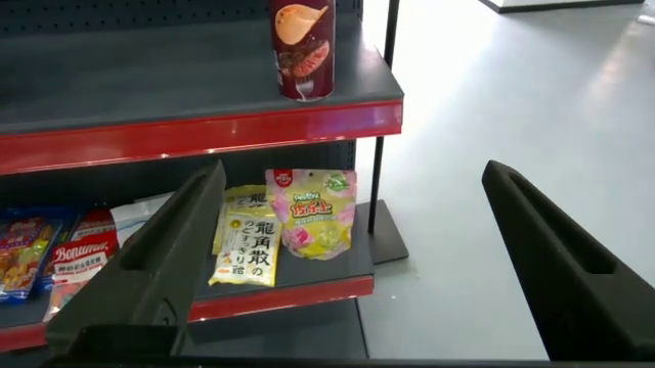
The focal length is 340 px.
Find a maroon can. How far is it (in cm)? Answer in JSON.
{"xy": [304, 46], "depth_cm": 34.1}
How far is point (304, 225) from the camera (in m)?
0.69
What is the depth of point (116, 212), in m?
0.74
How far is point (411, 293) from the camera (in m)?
1.26
